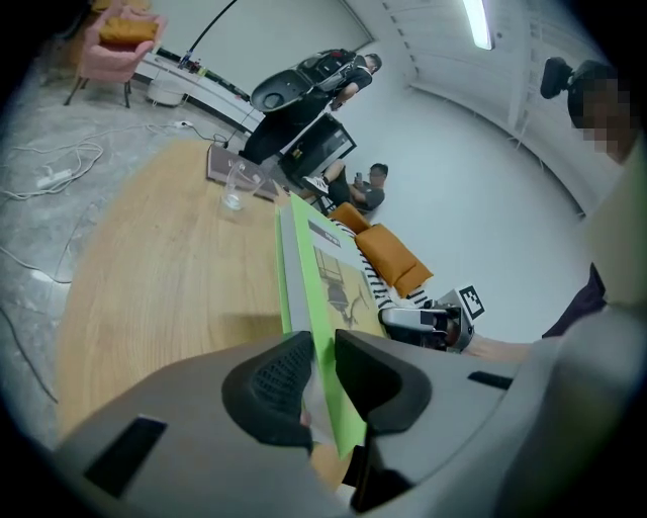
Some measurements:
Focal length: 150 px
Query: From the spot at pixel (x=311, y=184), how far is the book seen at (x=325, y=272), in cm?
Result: Around 125.9 cm, point to point.
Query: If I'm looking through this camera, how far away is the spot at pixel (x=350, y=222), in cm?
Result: About 147.4 cm from the camera.
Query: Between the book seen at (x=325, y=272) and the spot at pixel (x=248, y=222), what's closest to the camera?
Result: That's the book seen at (x=325, y=272).
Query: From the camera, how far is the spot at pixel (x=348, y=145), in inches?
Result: Depth: 76.4 in.
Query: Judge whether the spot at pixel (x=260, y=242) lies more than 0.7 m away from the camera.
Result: no
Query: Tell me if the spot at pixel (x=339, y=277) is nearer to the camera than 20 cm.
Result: yes
